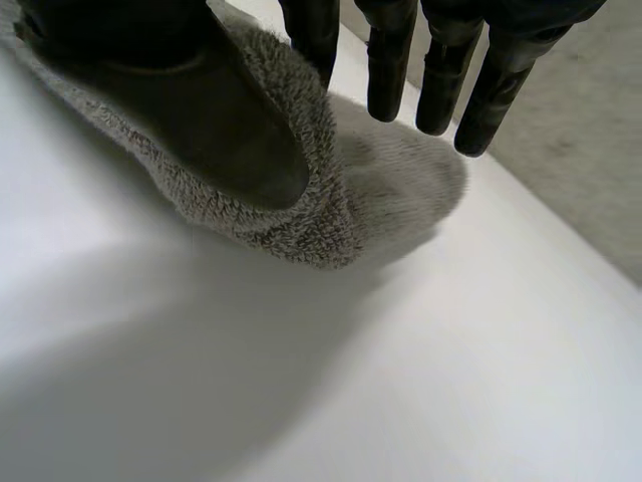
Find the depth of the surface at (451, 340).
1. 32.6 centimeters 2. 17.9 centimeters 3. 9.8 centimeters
1
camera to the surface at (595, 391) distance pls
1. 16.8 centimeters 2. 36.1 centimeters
2
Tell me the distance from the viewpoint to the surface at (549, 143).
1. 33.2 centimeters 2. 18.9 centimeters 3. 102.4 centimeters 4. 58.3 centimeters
4
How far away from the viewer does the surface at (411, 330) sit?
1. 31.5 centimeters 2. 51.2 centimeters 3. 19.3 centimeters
1
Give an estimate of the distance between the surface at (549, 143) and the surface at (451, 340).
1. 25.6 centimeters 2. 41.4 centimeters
2
